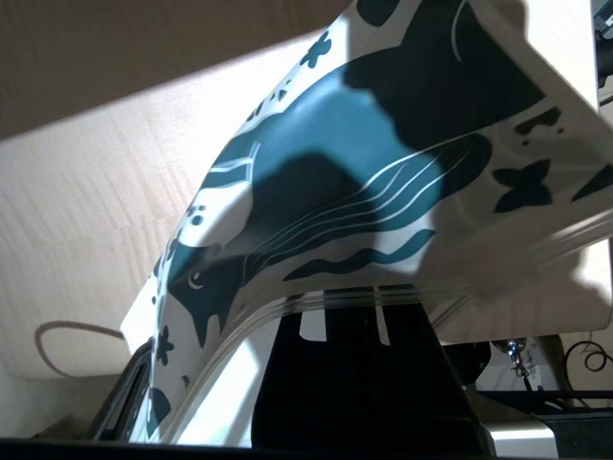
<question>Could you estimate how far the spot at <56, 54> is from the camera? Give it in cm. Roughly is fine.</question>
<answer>26 centimeters</answer>
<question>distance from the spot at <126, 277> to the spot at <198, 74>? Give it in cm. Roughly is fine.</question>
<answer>16 centimeters</answer>
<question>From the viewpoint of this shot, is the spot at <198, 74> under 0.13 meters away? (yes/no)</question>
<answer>No</answer>
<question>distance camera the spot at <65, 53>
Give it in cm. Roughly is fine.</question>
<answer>26 centimeters</answer>
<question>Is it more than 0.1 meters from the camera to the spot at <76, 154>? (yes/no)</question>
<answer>Yes</answer>
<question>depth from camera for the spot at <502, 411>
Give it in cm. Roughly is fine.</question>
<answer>37 centimeters</answer>
